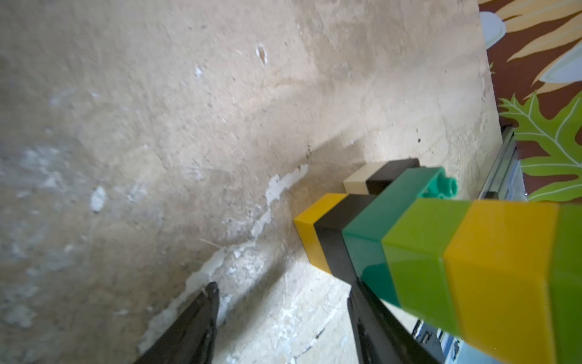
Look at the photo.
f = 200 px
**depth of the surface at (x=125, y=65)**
The depth is 8.2 cm.

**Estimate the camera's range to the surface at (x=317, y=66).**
About 13.8 cm from the camera.

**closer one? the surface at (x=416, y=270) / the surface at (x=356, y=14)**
The surface at (x=416, y=270), I think.

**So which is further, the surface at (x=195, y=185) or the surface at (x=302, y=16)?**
The surface at (x=302, y=16), it's more distant.

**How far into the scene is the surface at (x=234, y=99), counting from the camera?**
Looks like 10.6 cm.

